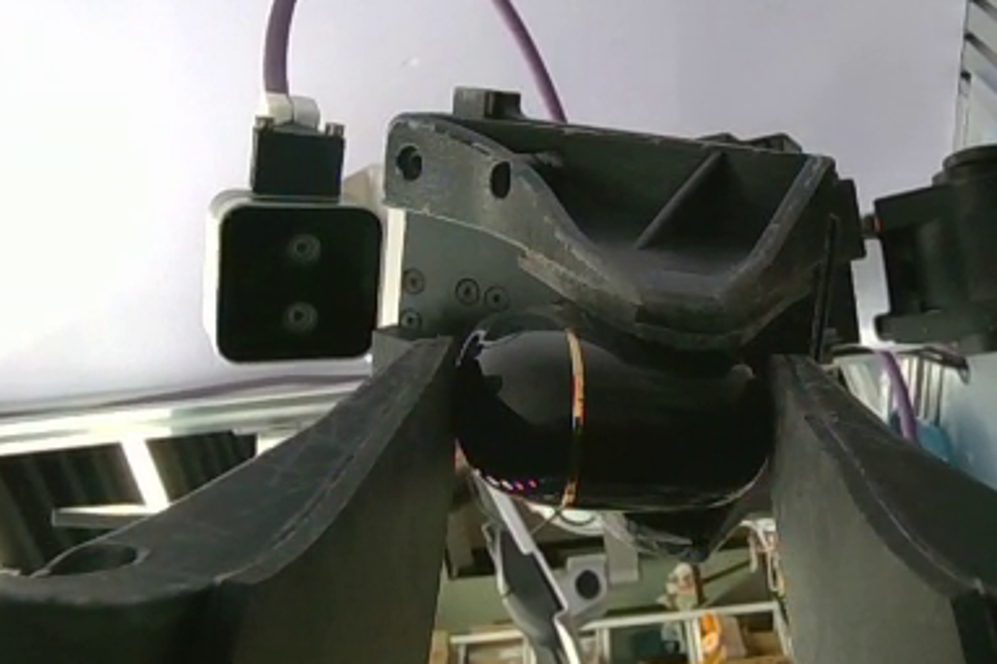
Question: how much distance between gripper fingers and the case @ column 576, row 420
Options: 7 centimetres | 4 centimetres | 13 centimetres | 2 centimetres
Answer: 2 centimetres

